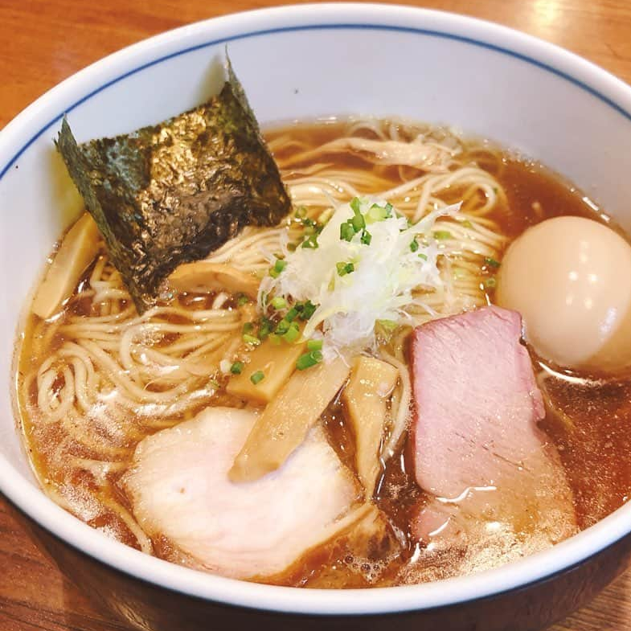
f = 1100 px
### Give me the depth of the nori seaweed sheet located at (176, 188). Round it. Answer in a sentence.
The range from the camera to the nori seaweed sheet located at (176, 188) is 34 centimeters.

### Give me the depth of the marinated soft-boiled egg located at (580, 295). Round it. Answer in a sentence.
The range from the camera to the marinated soft-boiled egg located at (580, 295) is 32 centimeters.

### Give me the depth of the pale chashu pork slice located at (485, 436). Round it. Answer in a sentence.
The range from the camera to the pale chashu pork slice located at (485, 436) is 30 centimeters.

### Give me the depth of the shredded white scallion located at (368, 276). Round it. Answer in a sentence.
The range from the camera to the shredded white scallion located at (368, 276) is 32 centimeters.

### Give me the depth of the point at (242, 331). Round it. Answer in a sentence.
The range from the camera to the point at (242, 331) is 33 centimeters.

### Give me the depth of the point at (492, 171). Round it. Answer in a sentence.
The range from the camera to the point at (492, 171) is 38 centimeters.

